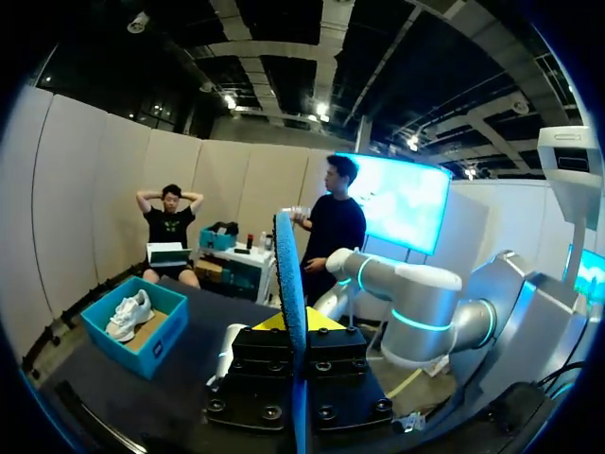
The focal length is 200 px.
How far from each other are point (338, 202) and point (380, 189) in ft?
1.318

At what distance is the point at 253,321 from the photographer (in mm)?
876

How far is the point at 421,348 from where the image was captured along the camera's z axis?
250 millimetres

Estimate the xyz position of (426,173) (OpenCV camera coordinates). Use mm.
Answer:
(948, -437, 1244)

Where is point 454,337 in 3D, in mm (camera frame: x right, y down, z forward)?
(282, 194, 247)

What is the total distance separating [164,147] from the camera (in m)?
1.952

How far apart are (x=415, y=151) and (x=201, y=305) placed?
6.726 m

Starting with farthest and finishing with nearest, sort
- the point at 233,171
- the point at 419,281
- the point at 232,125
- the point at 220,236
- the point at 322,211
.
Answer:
the point at 232,125 > the point at 233,171 > the point at 220,236 > the point at 322,211 > the point at 419,281

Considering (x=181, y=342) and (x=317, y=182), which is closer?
(x=181, y=342)

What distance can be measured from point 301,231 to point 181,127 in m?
5.410

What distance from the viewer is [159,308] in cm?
68.7

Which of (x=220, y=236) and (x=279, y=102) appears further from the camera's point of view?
(x=279, y=102)

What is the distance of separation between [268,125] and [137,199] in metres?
5.964

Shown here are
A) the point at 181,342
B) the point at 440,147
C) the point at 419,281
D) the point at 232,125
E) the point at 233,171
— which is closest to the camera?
the point at 419,281

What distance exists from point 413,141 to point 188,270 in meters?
6.380

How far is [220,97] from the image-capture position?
507.1 cm

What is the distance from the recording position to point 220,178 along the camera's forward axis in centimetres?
240.0

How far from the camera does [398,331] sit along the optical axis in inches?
11.11

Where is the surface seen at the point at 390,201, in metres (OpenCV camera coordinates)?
(0.716, -0.237, 1.466)

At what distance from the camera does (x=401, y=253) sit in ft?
6.775

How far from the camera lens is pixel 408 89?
3128mm

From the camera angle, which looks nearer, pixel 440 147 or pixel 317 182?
pixel 317 182

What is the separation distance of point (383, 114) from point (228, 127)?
211.32 inches
